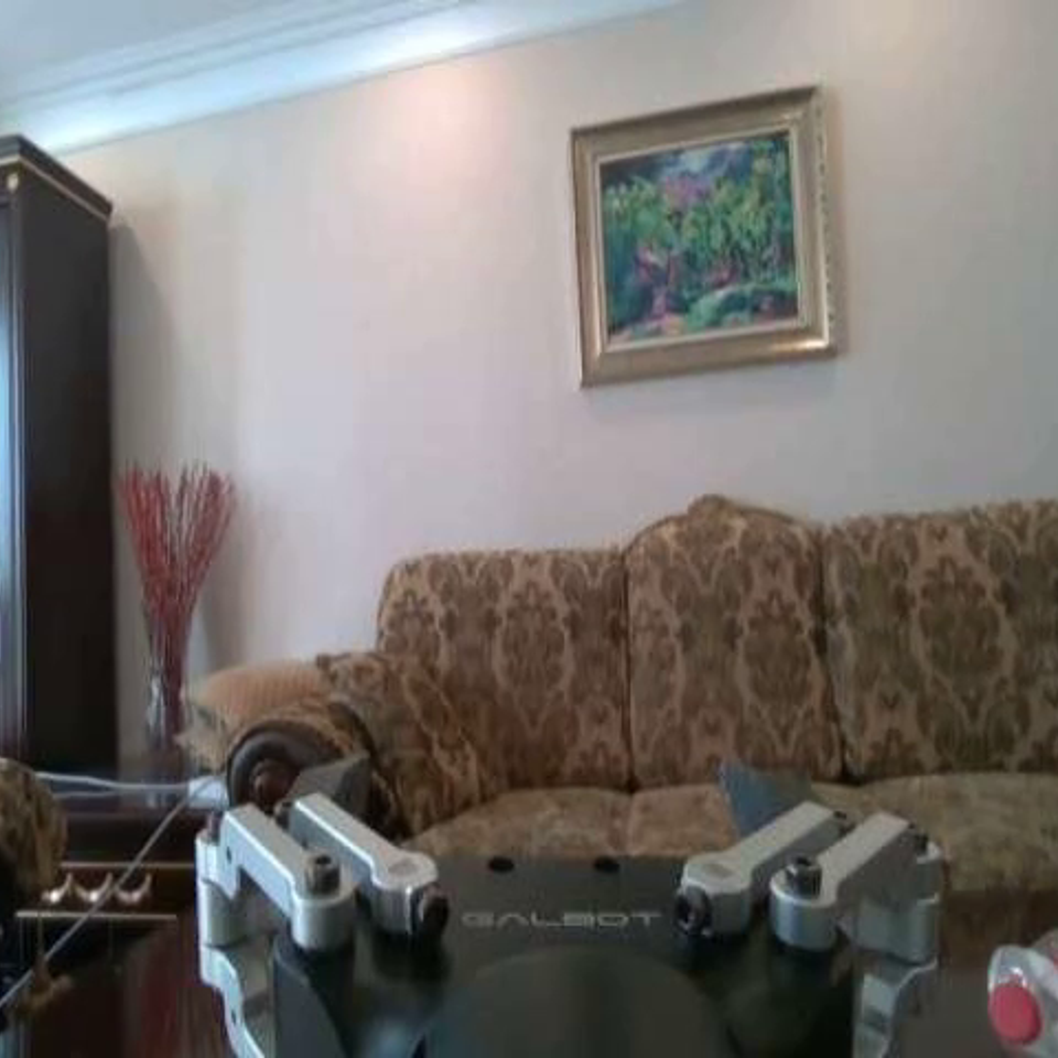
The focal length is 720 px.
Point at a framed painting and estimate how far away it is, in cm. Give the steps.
Location: (702, 232)
Opposite edges: (576, 245), (829, 226)
Apparent size = √((829 − 576)² + (245 − 226)²) = 254 px
True size ≈ 77.5 cm
Depth = focal length × true size / apparent size = 720 × 77.5 / 254 = 219.7 cm
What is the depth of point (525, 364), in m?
2.38
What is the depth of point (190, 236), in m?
2.67
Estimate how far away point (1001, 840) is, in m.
1.23
